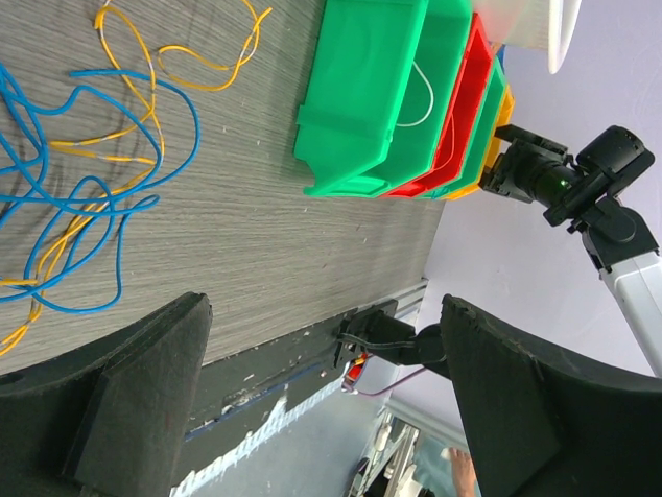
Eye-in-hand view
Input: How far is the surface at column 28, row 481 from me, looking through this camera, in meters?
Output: 0.063 meters, roughly.
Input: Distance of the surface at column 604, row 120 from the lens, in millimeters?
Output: Close to 725 millimeters.
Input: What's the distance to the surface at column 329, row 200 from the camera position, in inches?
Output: About 15.7 inches from the camera.
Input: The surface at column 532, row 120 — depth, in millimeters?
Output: Maybe 780 millimeters.
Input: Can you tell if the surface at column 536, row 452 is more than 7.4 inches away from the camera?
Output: no
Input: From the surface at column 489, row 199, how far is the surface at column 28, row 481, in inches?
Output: Best guess: 33.5 inches.
